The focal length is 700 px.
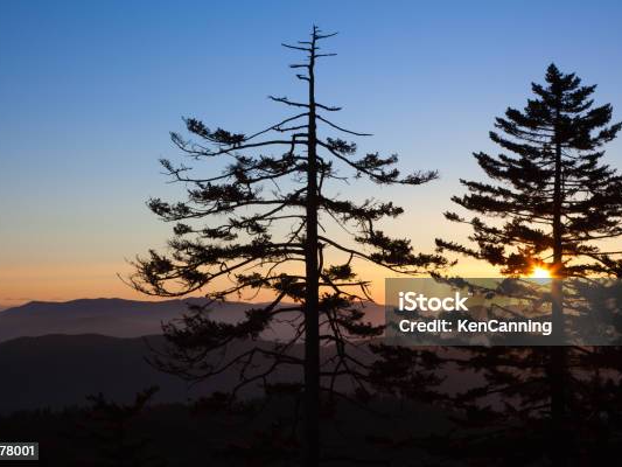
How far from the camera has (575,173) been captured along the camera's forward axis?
24.3 meters

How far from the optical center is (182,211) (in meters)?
18.5

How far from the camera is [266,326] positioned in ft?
60.2

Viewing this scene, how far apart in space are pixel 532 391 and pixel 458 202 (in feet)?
23.5

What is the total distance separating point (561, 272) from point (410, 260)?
284 inches

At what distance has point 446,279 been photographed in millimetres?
23314

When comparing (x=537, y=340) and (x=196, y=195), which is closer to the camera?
(x=196, y=195)

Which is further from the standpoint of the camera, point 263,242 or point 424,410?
point 424,410

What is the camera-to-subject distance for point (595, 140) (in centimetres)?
2449

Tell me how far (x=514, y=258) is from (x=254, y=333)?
33.6ft

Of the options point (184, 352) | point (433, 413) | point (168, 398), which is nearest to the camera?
point (184, 352)

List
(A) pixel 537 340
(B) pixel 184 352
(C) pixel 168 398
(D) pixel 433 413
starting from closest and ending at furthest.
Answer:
1. (B) pixel 184 352
2. (A) pixel 537 340
3. (D) pixel 433 413
4. (C) pixel 168 398

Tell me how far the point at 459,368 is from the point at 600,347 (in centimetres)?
470

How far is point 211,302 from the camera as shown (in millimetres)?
17912

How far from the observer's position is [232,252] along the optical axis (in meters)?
18.7

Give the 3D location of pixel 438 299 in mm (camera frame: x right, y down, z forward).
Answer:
(4473, 2320, 24596)

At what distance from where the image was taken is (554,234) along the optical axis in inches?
931

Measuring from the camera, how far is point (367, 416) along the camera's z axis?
112 ft

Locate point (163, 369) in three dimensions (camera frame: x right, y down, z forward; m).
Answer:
(-3.69, 3.41, 17.63)

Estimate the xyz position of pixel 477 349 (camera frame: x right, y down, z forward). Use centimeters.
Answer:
(583, 406, 2442)

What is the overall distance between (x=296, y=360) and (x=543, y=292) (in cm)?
1024

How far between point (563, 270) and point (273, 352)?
10744mm

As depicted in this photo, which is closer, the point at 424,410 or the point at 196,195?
the point at 196,195
